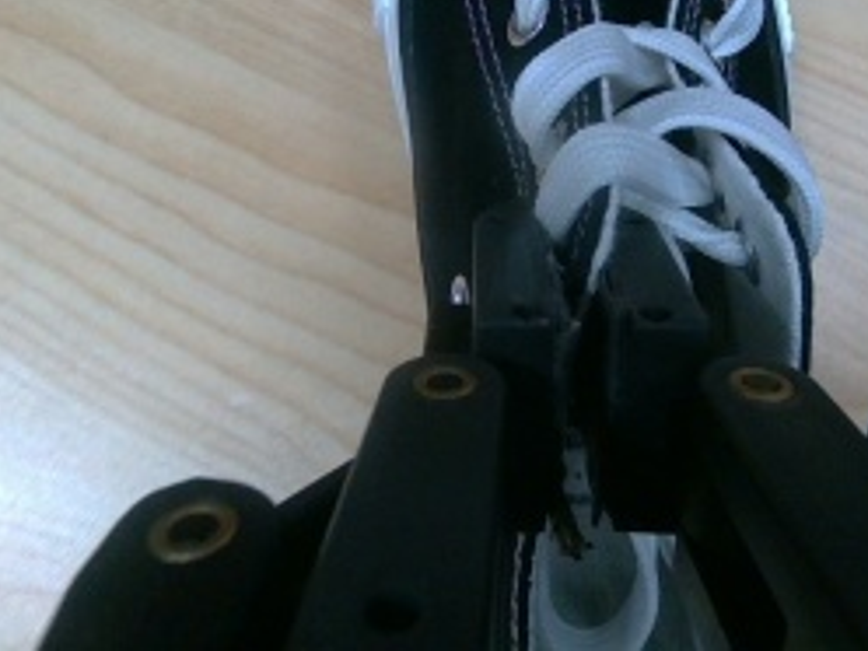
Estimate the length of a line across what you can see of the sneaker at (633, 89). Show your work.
Actual size ≈ 8.4 cm
Edge pixels: (393, 89), (785, 89)
Apparent size = 785 − 393 = 392 px
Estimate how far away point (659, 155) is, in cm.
11.3
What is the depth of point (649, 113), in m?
0.122
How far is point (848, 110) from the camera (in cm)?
19.4
